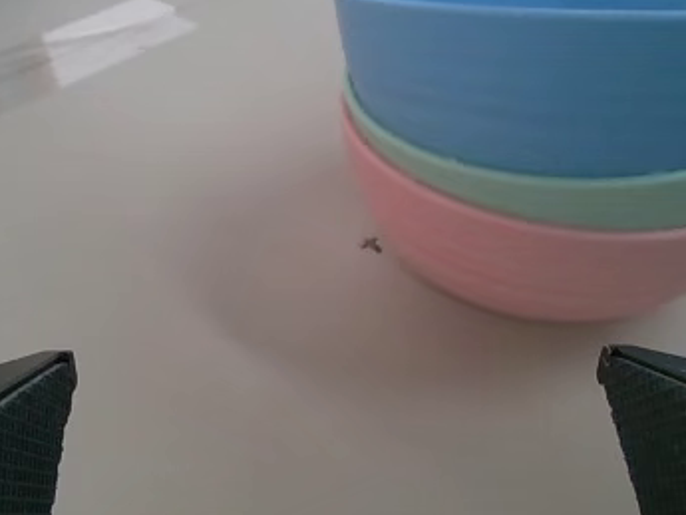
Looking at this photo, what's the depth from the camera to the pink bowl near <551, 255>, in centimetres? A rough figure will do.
20 cm

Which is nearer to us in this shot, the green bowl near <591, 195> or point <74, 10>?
the green bowl near <591, 195>

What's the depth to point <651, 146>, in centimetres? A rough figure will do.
18 cm

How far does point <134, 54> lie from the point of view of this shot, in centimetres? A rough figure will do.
38 cm

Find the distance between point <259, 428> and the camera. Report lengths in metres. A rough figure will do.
0.20 m

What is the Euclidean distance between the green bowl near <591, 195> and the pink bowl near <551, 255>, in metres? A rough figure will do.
0.02 m

